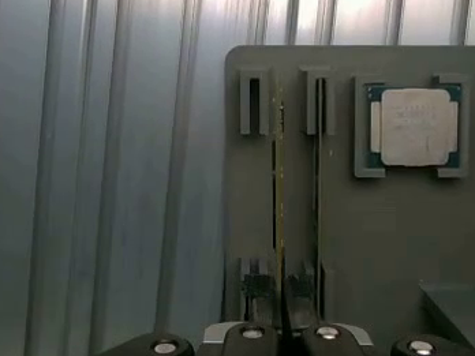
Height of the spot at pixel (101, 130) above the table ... 0.0cm
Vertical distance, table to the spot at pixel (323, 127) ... 2.3cm
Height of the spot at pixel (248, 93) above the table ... 2.5cm
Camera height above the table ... 32.1cm
